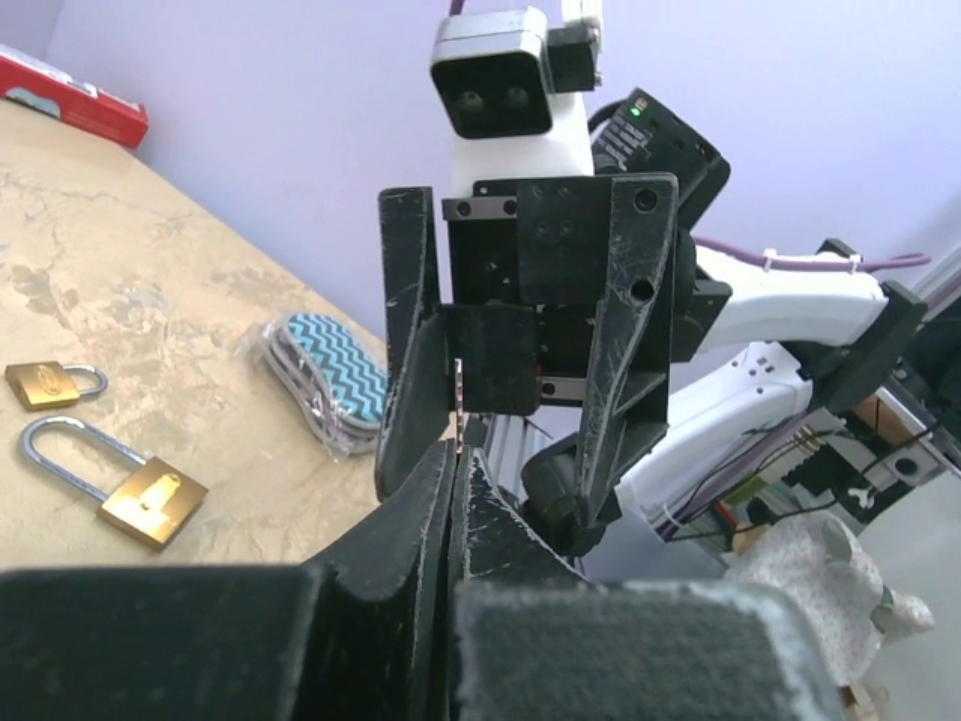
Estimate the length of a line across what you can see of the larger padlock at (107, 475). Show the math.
Actual span ≈ 11.6 cm
Endpoints: (26, 427), (185, 521)
Span in the image = √((185 - 26)² + (521 - 427)²) = 185 px
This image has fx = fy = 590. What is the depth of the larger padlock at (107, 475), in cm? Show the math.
Depth = focal length × actual span / span in the image = 590 × 11.6 / 185 = 37.0 cm
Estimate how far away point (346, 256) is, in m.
0.780
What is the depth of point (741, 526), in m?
1.016
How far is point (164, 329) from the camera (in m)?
0.527
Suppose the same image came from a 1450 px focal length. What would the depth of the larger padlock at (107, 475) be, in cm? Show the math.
Depth = focal length × actual span / span in the image = 1450 × 11.6 / 185 = 90.9 cm
